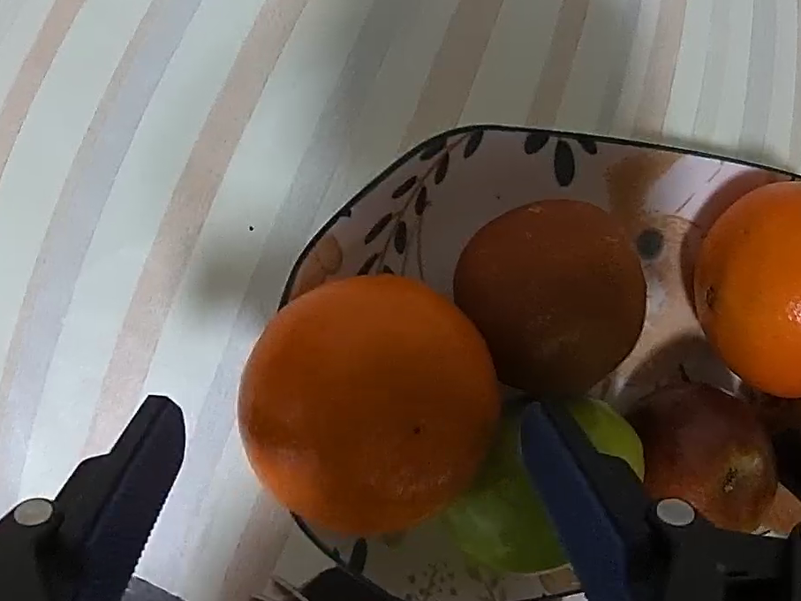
Question: Not the length, the width: how wide is the orange near 368,391? No need to be exact.
Answer: 6 centimeters

Question: Where along the depth axis is the patterned oval plate, counting from the camera? No need to be exact.
Answer: Looks like 16 centimeters.

Question: Which one is less deep in the scene, the green apple near 501,527 or the orange near 368,391?
Answer: the orange

